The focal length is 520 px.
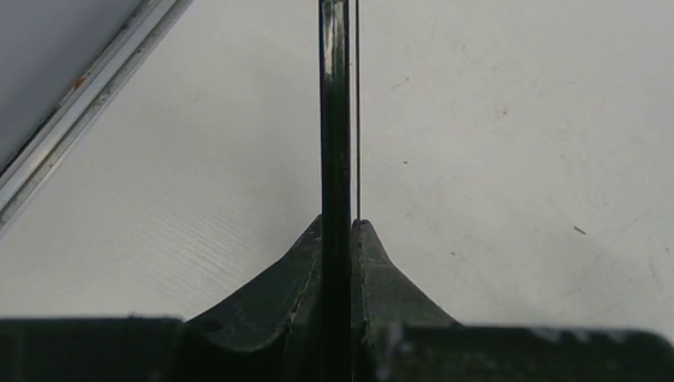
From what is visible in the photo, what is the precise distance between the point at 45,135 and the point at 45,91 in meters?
0.033

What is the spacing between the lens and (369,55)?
1.525ft

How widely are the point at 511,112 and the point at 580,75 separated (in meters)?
0.096

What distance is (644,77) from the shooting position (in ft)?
1.699

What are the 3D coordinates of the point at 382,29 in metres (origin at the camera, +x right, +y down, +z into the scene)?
(0.043, -0.150, 0.476)

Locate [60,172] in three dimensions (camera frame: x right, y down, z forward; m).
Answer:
(-0.203, -0.014, 0.391)

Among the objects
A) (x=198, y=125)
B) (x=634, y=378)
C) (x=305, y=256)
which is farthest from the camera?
(x=198, y=125)

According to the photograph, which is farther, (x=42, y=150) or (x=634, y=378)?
(x=42, y=150)

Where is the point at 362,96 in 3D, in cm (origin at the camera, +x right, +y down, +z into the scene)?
(2.3, -8.3, 45.2)

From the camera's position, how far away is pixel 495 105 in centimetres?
47.5

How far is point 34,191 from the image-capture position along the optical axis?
38.5cm

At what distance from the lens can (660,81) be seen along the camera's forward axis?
1.708ft

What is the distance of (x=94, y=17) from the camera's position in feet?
1.345

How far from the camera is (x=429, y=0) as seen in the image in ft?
1.627

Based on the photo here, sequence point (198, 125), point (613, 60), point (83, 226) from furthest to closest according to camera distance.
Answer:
point (613, 60) → point (198, 125) → point (83, 226)

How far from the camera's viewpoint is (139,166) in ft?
1.318

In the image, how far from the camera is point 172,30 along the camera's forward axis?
43.9 cm

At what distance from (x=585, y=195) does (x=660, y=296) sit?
10.8 cm

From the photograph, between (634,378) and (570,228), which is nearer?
(634,378)

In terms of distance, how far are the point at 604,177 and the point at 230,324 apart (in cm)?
48.0

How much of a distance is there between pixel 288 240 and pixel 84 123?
7.21 inches

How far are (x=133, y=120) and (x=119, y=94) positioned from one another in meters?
0.026
